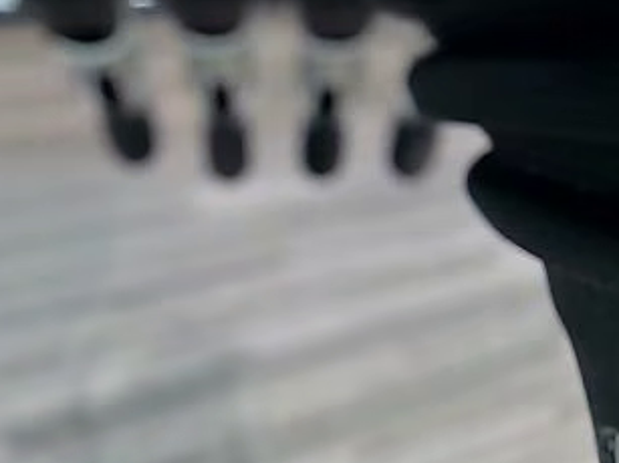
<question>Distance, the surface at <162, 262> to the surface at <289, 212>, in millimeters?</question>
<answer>I get 146 mm.</answer>
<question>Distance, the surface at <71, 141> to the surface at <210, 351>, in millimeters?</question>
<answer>I get 245 mm.</answer>
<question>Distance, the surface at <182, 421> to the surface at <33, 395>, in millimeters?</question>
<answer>I get 130 mm.</answer>
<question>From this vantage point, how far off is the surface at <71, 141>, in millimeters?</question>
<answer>Depth: 620 mm.</answer>
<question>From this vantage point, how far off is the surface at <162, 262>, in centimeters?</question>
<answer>Looks like 61.0 cm.</answer>
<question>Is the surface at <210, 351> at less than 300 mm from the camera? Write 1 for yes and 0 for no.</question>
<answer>0</answer>
